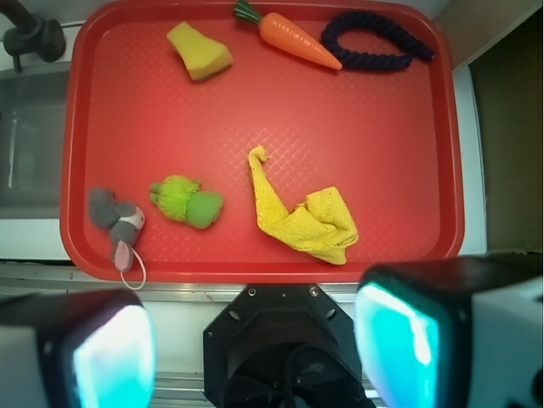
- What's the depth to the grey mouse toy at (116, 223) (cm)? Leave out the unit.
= 26.2
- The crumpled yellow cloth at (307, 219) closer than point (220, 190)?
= yes
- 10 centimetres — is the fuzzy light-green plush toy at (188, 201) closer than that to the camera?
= no
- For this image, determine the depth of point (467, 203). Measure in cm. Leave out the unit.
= 30.0
